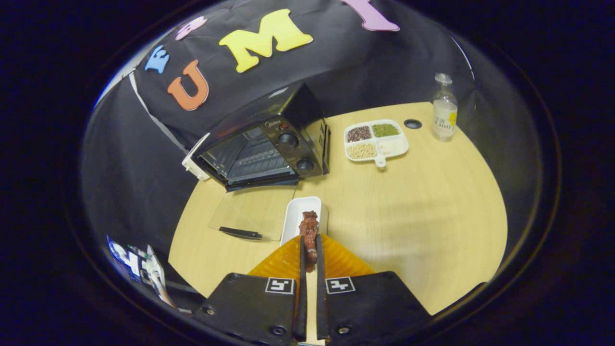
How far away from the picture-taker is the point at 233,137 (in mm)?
270

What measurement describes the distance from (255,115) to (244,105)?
432 mm

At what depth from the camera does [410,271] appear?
0.495 ft

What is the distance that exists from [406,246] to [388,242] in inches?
1.30

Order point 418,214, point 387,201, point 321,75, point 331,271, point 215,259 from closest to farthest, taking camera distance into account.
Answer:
1. point 331,271
2. point 418,214
3. point 387,201
4. point 215,259
5. point 321,75

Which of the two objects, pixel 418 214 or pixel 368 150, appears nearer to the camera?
pixel 418 214

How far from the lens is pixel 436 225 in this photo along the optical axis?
7.05 inches

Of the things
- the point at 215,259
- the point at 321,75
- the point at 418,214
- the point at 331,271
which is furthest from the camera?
the point at 321,75

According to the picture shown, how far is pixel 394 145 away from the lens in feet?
1.022

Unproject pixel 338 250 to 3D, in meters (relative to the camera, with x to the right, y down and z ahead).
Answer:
(0.020, 0.066, 0.105)

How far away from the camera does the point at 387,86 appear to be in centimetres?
44.9

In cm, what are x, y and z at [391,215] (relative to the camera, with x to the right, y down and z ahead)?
(13.6, 7.8, 23.2)

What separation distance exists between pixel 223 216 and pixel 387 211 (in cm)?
43.8

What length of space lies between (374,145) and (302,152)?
0.175 metres

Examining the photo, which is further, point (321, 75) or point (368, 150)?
point (321, 75)

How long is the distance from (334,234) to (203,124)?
877 millimetres

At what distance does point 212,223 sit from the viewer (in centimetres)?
39.9

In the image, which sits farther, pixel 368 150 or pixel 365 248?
pixel 368 150

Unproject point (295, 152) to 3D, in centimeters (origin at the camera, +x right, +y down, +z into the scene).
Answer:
(-3.0, -5.0, 27.8)

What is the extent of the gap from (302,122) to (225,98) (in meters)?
0.558

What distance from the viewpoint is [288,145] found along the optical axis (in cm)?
25.2

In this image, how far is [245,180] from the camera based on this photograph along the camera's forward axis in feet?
1.370

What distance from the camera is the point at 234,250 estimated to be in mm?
307
